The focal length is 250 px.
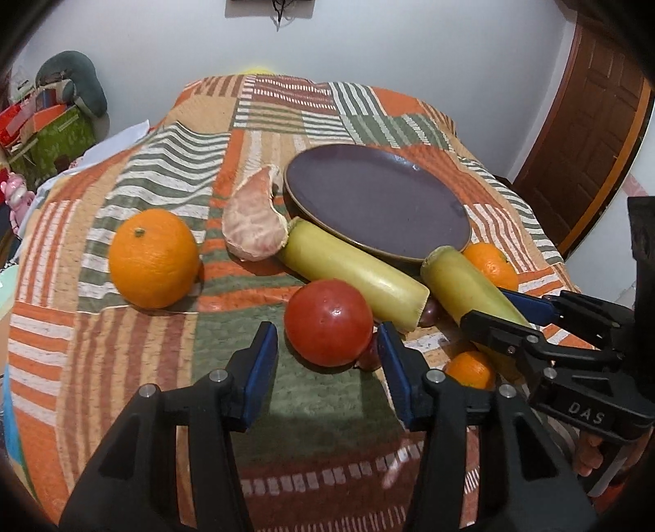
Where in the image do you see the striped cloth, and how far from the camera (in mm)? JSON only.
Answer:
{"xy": [135, 360], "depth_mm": 106}

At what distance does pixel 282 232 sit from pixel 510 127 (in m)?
2.13

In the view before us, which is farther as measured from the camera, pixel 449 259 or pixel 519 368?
pixel 449 259

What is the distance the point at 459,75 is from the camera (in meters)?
1.04

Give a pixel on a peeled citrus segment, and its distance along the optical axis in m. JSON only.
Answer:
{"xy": [256, 221], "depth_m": 0.165}

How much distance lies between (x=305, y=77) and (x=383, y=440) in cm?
138.0

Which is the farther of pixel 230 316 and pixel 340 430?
pixel 230 316

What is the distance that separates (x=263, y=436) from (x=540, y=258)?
37.8cm

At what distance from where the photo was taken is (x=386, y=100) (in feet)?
1.58

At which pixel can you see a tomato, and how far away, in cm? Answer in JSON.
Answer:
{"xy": [328, 321], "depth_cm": 11.5}

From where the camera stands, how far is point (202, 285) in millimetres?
158

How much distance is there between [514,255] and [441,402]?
0.27m

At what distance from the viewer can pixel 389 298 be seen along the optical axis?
148 millimetres

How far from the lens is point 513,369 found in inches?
4.23

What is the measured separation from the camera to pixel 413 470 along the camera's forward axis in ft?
0.29

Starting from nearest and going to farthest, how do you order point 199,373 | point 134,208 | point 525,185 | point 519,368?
1. point 519,368
2. point 199,373
3. point 134,208
4. point 525,185

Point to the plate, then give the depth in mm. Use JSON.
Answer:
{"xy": [377, 201], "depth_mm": 244}

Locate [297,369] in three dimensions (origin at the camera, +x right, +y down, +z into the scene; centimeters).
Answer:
(-1.8, 5.9, 13.1)

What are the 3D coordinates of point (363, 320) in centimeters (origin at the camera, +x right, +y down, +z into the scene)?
(1.7, 2.8, 12.1)

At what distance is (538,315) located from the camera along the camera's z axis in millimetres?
124

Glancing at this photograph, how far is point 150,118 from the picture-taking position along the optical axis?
93.1 centimetres
